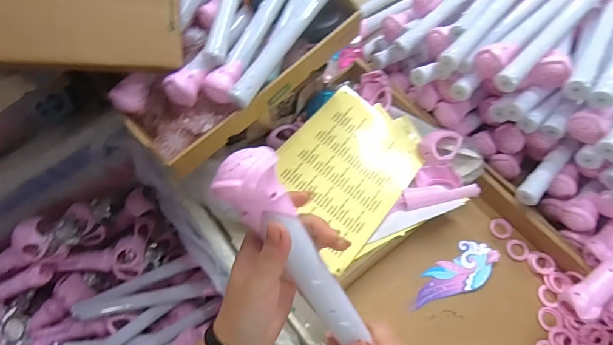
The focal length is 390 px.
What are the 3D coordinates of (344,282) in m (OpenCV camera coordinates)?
(0.061, 0.178, 0.631)

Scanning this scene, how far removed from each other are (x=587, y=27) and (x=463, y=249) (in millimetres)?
438

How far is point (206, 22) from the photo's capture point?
63.8 centimetres

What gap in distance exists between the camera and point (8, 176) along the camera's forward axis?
0.74 meters

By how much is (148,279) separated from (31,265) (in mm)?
227

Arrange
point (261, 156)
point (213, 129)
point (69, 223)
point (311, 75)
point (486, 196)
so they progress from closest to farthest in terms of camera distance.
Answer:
point (261, 156) → point (213, 129) → point (311, 75) → point (486, 196) → point (69, 223)

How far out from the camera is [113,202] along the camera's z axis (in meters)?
0.97

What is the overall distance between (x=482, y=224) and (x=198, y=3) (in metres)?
0.62

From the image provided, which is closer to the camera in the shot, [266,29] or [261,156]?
[261,156]

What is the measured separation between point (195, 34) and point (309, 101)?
241mm

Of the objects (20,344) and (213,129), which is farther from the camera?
(20,344)

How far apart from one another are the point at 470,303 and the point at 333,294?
42.4 centimetres

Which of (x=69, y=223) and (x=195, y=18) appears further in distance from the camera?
(x=69, y=223)

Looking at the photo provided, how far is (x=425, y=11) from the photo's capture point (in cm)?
74.6

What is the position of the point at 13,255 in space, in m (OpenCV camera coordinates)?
(-0.585, 0.165, 0.779)

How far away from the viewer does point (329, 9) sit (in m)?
0.64

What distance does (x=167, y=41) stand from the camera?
0.57m

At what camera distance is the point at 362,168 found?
0.71 m

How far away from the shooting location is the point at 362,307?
63.0cm

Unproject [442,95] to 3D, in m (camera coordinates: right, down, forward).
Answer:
(0.253, -0.143, 0.727)

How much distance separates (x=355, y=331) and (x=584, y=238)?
512 mm

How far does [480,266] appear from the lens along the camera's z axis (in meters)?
0.67

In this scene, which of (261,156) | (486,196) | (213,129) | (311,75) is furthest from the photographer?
(486,196)
